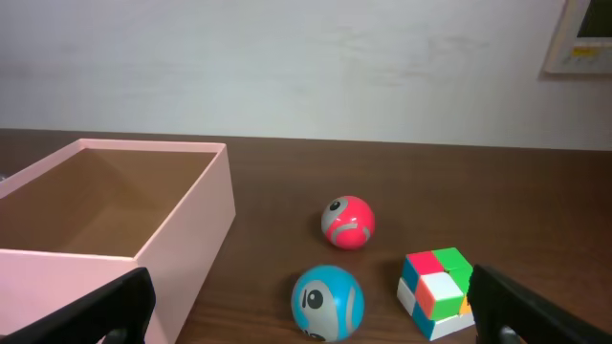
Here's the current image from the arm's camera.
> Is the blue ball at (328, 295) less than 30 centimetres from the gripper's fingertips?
Yes.
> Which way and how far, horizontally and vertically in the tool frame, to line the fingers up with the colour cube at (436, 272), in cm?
11.1 centimetres to the right, 11.5 centimetres down.
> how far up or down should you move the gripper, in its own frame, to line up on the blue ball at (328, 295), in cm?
11.2 centimetres down.
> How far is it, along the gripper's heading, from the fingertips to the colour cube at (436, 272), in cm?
Approximately 12.9 centimetres.
